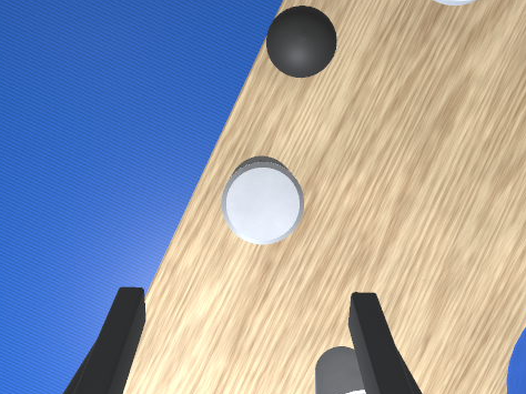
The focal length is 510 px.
Point (265, 148) sits 52.2 cm from the camera.
To line the gripper up with the can, it needs to move 0.8 cm to the right.
In the pointing direction, the distance still to close between the jaws and the cup is 21.8 cm.
Compared with the fingertips, the ball sits off to the side by 4.2 cm to the right.
Counting only the direction the gripper points, the can is ahead of the jaw tips by 24.0 cm.
To reach the cup, the hand has to go right.
Measured sideways from the fingers, the position of point (265, 148) is 1.2 cm to the right.
